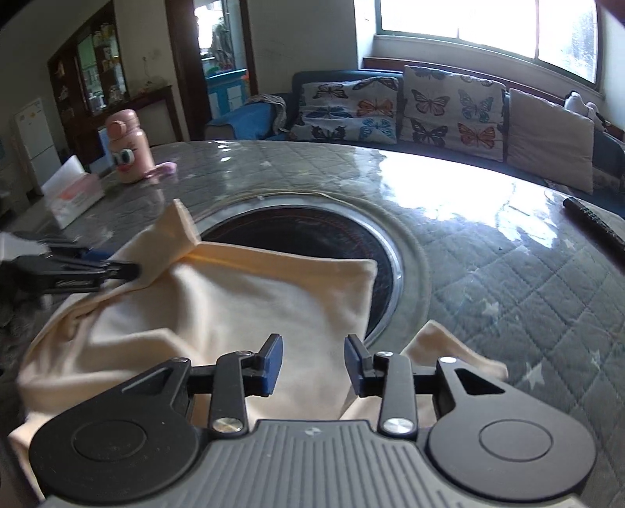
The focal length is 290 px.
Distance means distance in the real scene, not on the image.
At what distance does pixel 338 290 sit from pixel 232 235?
0.159m

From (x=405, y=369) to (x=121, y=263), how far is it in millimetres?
281

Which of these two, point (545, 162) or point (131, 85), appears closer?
point (545, 162)

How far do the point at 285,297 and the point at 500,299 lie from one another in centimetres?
20.2

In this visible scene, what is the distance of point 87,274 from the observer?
0.193 m

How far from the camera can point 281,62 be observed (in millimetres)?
1666

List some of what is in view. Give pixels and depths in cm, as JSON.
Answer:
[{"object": "table", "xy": [508, 274], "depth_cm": 25.6}, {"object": "cream garment", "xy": [234, 305], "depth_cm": 24.5}]

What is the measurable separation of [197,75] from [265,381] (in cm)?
294.6

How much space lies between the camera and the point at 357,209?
1.167ft

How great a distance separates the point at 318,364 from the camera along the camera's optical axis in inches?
8.02

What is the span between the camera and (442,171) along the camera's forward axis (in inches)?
16.99

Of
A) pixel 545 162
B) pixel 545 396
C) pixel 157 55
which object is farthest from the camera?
pixel 157 55

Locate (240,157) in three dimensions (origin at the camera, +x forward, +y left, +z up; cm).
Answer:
(52.0, 13.9, 22.0)

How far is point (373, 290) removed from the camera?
0.846ft

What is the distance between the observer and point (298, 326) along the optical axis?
229 millimetres

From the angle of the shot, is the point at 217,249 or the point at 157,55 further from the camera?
the point at 157,55

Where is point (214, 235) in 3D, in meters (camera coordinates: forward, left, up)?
(0.337, 0.119, 0.044)

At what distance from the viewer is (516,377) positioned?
0.577 ft
